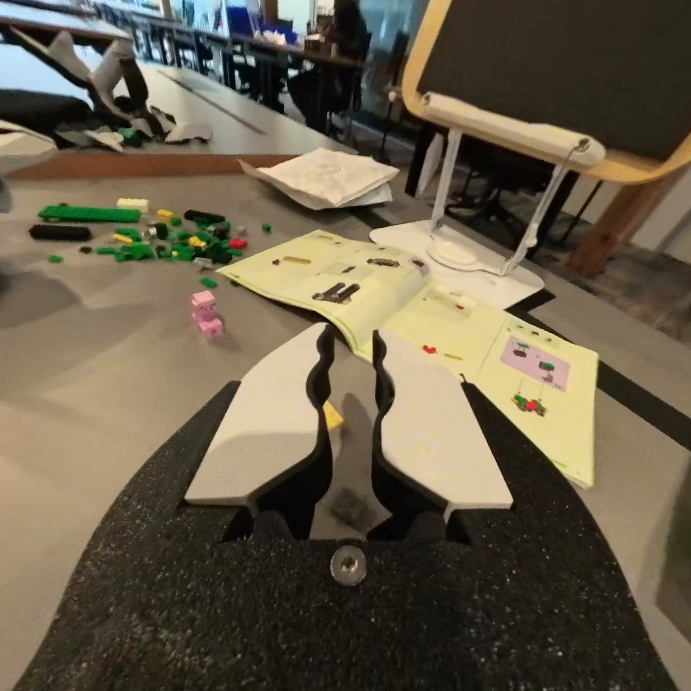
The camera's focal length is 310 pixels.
range to the spot at pixel (621, 80) ... 0.261 m
dist the open instruction booklet near (382, 286) to the spot at pixel (343, 515) ... 0.219 m
d(the spot at pixel (621, 80), the spot at pixel (49, 343)) ... 0.511 m
foreground pick, the spot at pixel (343, 515) vs the open instruction booklet near (382, 286) ... the spot at pixel (343, 515)
the spot at pixel (530, 381)–the spot at pixel (42, 262) distance ... 0.486 m
the spot at pixel (530, 381) depth value ... 0.282 m
viewer distance to the spot at pixel (417, 194) ... 2.455 m
